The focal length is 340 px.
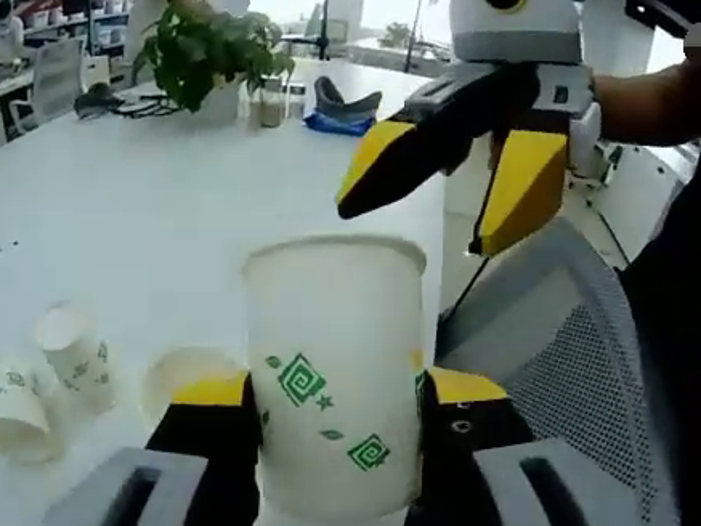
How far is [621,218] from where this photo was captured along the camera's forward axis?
85.59 inches

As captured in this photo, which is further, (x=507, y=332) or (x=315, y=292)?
(x=507, y=332)

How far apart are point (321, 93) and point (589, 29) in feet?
15.169

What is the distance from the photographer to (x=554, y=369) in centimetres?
23.7

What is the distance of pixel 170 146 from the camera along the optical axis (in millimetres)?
622

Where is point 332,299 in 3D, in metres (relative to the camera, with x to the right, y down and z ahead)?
(-0.005, 0.009, 0.088)

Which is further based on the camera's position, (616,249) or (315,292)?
(616,249)

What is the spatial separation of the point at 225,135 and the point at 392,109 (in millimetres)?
561

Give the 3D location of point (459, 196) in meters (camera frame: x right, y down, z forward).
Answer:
(0.805, -0.471, 2.372)

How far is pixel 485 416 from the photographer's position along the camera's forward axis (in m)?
0.078

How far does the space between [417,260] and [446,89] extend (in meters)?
0.105

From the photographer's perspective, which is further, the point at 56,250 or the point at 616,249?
the point at 616,249

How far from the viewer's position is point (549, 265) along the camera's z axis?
0.906ft

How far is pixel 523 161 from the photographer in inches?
3.96

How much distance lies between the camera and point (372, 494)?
0.078m

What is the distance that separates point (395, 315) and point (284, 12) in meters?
5.920

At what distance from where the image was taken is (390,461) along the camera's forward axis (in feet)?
0.267

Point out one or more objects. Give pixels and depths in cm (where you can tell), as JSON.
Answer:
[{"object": "upright paper cup", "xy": [183, 379]}, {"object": "held cup", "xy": [336, 368], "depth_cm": 8.4}, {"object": "white table", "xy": [135, 199], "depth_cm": 46.3}]
